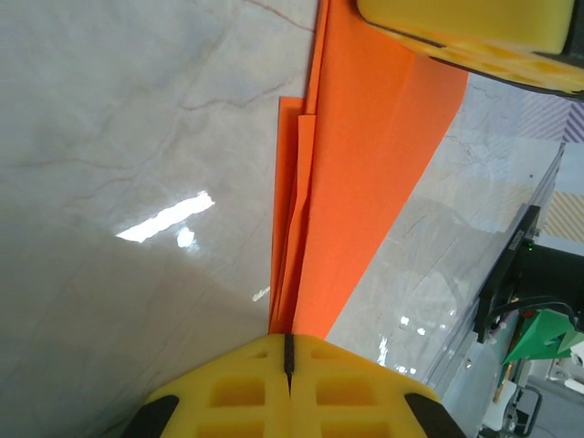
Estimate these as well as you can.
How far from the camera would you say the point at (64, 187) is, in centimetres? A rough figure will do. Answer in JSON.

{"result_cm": 5}

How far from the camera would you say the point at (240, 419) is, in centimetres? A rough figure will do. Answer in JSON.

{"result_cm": 6}

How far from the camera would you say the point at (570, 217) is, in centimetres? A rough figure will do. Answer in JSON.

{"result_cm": 61}

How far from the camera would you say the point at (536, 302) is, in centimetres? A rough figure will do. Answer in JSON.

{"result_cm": 36}

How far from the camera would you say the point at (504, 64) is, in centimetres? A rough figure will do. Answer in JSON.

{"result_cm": 8}

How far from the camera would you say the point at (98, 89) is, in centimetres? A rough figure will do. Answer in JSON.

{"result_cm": 5}

